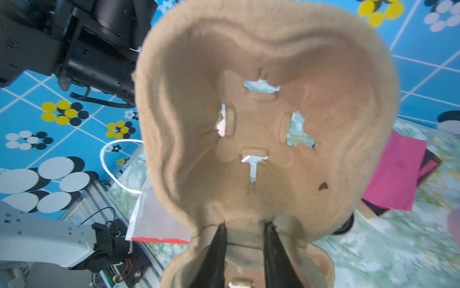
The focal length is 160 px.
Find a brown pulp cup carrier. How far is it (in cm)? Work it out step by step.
Location: (214, 44)
Edge pixels: (144, 144), (385, 144)
Span in the image = 385 − 144 = 241 px
True span ≈ 9.4 cm
Depth = focal length × true span ÷ span in the image = 160 × 9.4 ÷ 241 = 6.2 cm
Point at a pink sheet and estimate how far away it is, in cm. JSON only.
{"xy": [390, 191], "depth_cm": 37.0}
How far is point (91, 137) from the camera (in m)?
0.57
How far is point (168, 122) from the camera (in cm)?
6.5
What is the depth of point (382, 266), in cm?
35.4
